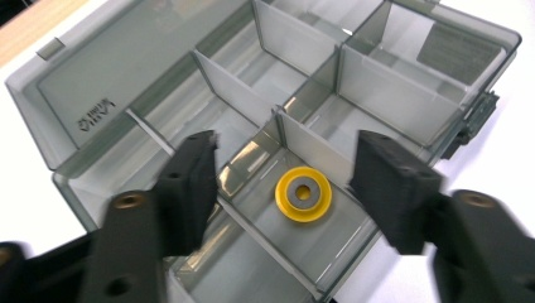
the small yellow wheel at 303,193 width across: 2.9cm.
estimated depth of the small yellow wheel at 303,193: 14.8cm.
